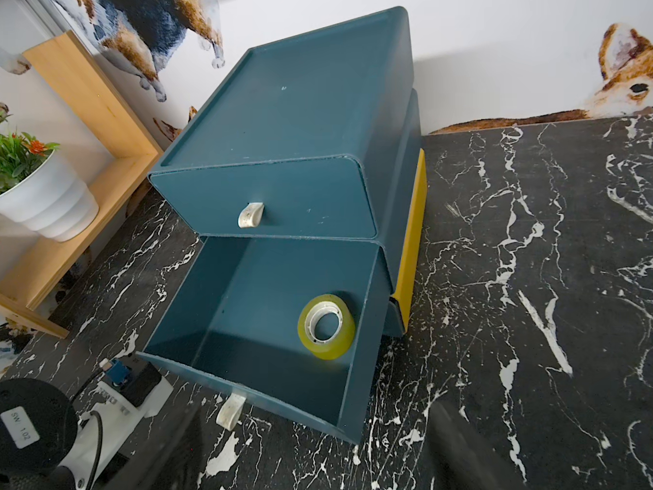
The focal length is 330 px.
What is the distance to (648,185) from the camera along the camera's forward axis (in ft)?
1.196

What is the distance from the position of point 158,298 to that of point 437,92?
53.2 cm

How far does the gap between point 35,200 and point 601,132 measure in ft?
2.660

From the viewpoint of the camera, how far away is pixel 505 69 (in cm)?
45.8

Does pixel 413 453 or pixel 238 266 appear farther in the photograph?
pixel 238 266

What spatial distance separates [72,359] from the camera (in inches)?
19.44

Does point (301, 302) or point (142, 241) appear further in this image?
point (142, 241)

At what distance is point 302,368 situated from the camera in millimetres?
286

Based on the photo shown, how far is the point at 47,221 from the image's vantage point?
52.1 centimetres

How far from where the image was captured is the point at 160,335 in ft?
0.963

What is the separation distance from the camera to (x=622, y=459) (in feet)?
0.821

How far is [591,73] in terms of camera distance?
0.432 m

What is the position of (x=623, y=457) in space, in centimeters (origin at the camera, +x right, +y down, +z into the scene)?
(21.7, 14.4, 25.1)

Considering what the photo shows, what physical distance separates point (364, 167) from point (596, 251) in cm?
29.4

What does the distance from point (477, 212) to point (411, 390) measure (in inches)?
8.73

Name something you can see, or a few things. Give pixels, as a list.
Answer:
- drawer (268,406)

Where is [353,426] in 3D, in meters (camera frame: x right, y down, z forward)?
(0.017, 0.112, 0.222)

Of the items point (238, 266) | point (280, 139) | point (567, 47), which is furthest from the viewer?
point (567, 47)
